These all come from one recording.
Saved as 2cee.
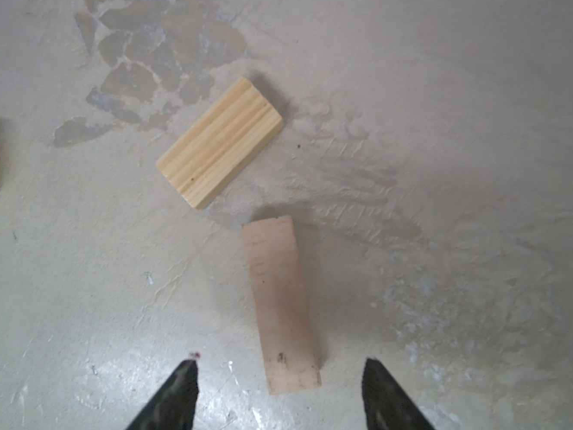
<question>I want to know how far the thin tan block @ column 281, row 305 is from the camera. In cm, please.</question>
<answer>approx. 13.6 centimetres</answer>
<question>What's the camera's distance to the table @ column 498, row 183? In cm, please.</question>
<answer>approx. 15.0 centimetres</answer>
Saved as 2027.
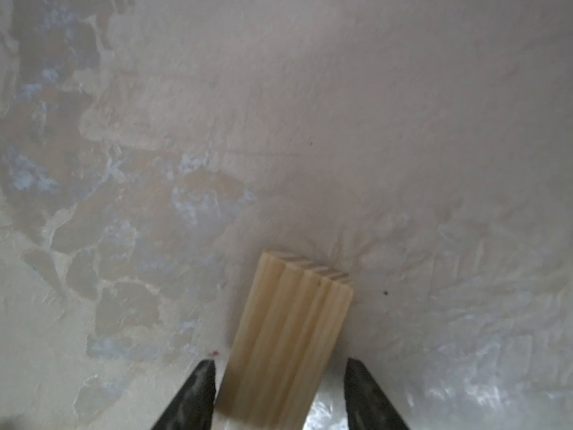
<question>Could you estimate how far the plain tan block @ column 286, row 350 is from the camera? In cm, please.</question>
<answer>approx. 8.9 centimetres</answer>
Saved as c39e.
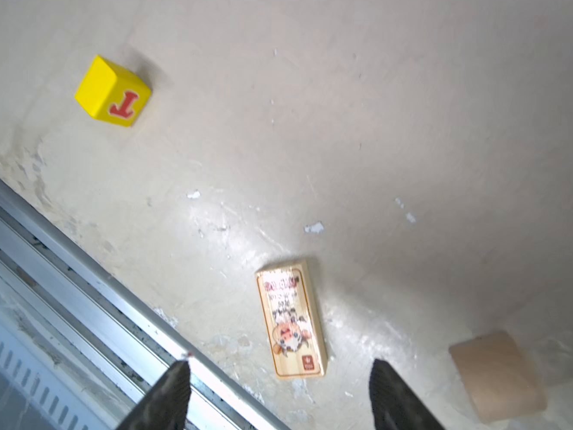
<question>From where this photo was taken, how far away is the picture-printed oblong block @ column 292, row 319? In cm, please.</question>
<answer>approx. 16.3 centimetres</answer>
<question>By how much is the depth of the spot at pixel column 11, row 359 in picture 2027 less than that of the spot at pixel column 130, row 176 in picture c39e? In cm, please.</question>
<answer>7.5 centimetres</answer>
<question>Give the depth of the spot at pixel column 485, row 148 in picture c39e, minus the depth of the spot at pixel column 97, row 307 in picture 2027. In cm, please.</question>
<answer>3.2 centimetres</answer>
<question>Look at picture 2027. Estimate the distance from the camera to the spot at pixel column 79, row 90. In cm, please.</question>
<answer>approx. 11.0 centimetres</answer>
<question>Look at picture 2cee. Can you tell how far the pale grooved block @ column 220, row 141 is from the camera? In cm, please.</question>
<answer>approx. 14.0 centimetres</answer>
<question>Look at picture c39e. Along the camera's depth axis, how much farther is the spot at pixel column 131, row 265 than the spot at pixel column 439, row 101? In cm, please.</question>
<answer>approx. 5.4 centimetres</answer>
